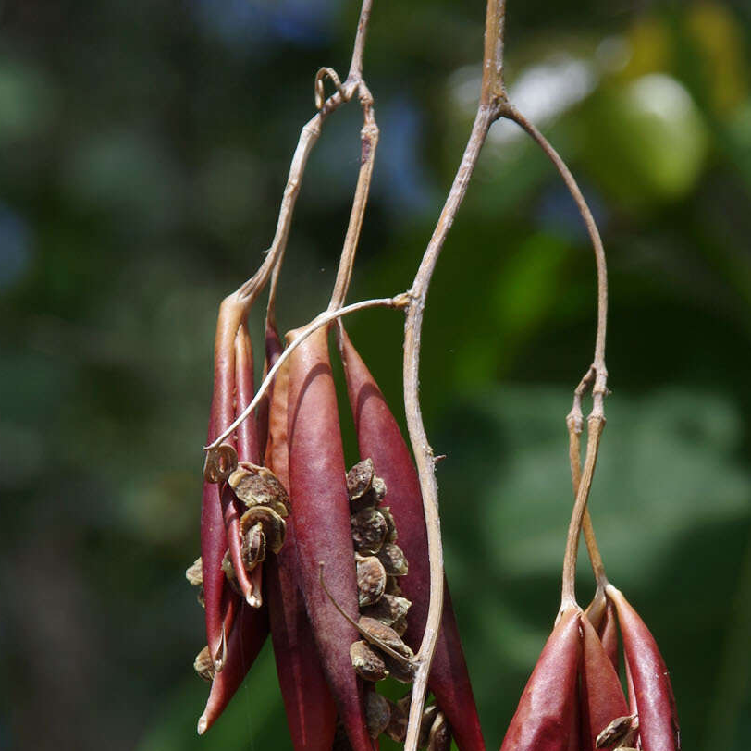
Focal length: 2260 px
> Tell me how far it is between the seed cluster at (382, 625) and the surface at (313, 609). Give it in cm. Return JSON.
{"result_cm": 0.7}
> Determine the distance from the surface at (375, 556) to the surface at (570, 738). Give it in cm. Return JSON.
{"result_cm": 2.8}
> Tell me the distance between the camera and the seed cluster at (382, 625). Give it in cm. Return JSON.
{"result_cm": 23.2}
